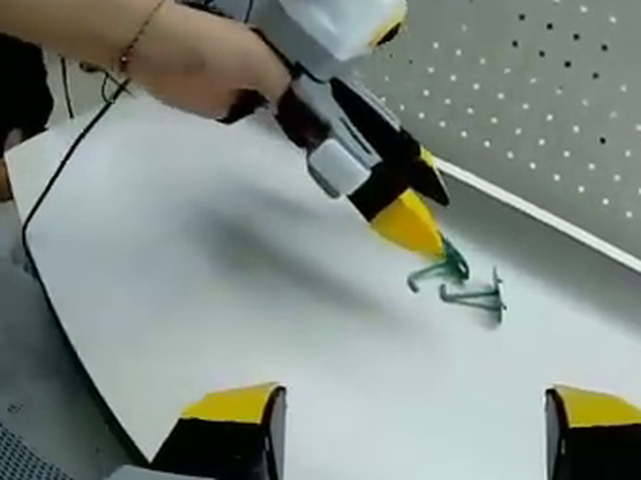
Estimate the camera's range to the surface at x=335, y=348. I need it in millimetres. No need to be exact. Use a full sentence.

The camera's distance to the surface at x=335, y=348 comes out to 246 millimetres.

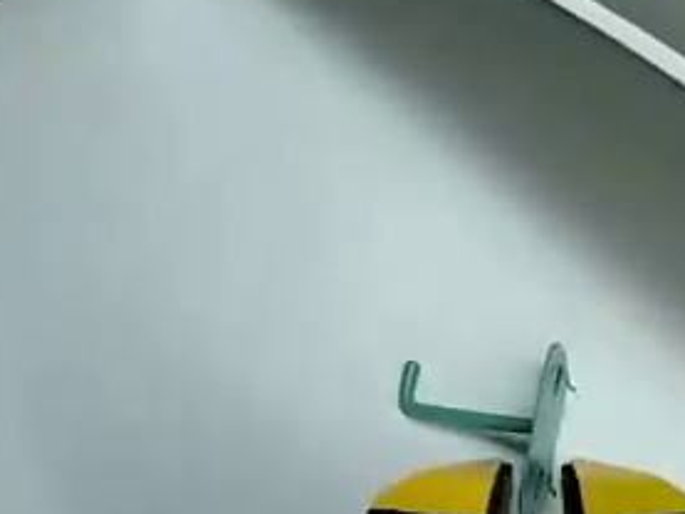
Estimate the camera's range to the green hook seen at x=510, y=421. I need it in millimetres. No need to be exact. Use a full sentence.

The camera's distance to the green hook seen at x=510, y=421 comes out to 126 millimetres.

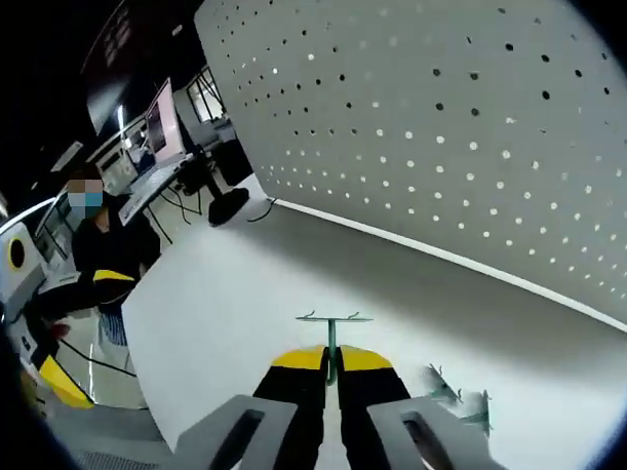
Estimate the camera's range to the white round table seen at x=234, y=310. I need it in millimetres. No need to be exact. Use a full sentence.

The camera's distance to the white round table seen at x=234, y=310 comes out to 237 millimetres.

